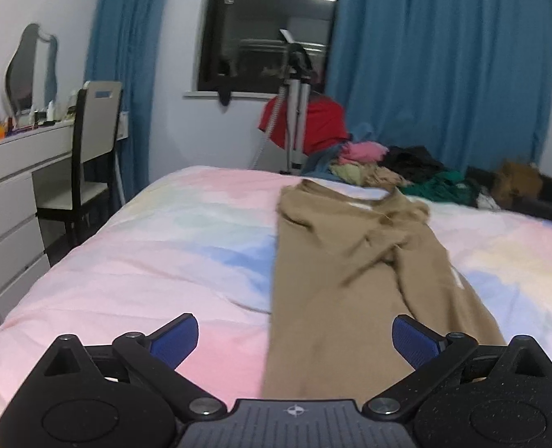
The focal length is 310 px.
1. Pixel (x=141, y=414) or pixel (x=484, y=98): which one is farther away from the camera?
pixel (x=484, y=98)
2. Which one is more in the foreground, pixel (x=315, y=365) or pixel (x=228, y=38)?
pixel (x=315, y=365)
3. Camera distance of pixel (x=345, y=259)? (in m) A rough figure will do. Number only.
0.4
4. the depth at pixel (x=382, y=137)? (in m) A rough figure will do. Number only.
1.7
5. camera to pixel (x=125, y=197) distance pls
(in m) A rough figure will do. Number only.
1.8
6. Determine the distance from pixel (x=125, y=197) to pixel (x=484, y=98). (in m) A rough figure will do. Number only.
2.4
